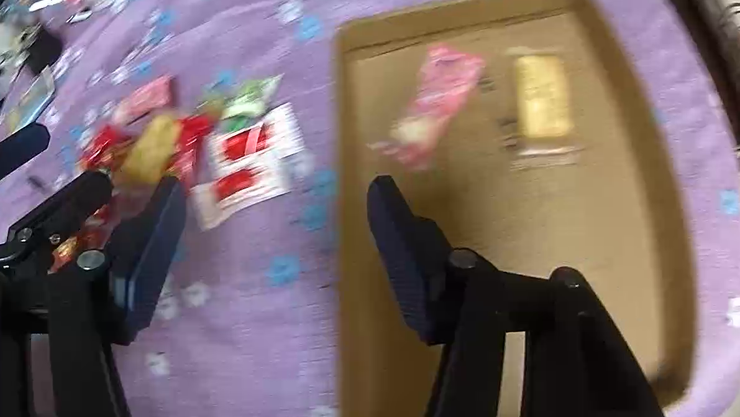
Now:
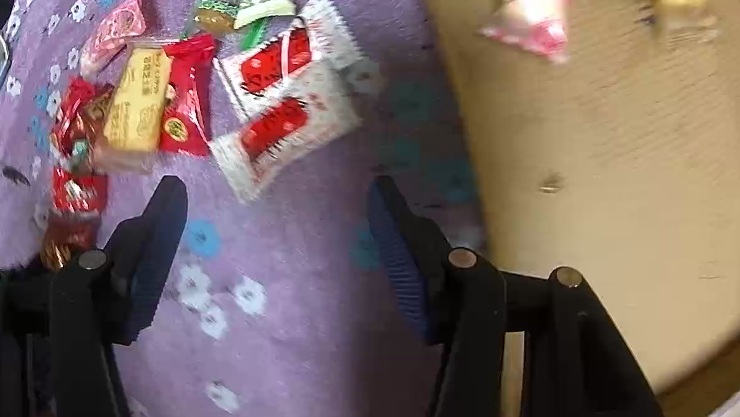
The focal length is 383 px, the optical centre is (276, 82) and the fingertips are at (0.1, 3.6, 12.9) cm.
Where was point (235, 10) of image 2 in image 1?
[229, 104]
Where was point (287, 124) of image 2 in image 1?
[245, 183]
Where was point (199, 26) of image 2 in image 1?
[204, 109]
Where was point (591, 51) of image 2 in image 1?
[452, 166]
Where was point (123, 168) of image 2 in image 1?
[132, 191]
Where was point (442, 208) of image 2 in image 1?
[330, 253]
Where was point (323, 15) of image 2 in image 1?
[283, 118]
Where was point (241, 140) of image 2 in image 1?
[213, 188]
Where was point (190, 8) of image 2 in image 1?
[200, 95]
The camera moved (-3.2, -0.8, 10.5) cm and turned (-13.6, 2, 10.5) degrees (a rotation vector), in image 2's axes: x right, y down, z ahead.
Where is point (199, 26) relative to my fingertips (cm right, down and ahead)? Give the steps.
In image 1: (204, 109)
Lens distortion: too large to triangulate
Depth by eye ≈ 22.0 cm
Right of the camera = (x - centre x) · depth / focal length = (199 - 276) · 22.0 / 383 = -4.4 cm
Down from the camera = (y - centre y) · depth / focal length = (26 - 82) · 22.0 / 383 = -3.2 cm
From the fingertips = (right, down, depth) - fingertips = (-4.4, -3.2, 22.0) - (0.1, 3.6, 12.9) = (-4.5, -6.8, 9.1) cm
If I closed now, would that point be between the fingertips? no
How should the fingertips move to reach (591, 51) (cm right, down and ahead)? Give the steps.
In image 1: (452, 166)
Lens distortion: too large to triangulate
Depth by eye ≈ 13.0 cm
Right of the camera ≈ 14.3 cm
Down from the camera ≈ -1.4 cm
From the fingertips = (right, down, depth) - fingertips = (14.3, -1.4, 13.0) - (0.1, 3.6, 12.9) = (14.2, -5.0, 0.1) cm
If I closed now, would that point be between the fingertips? no
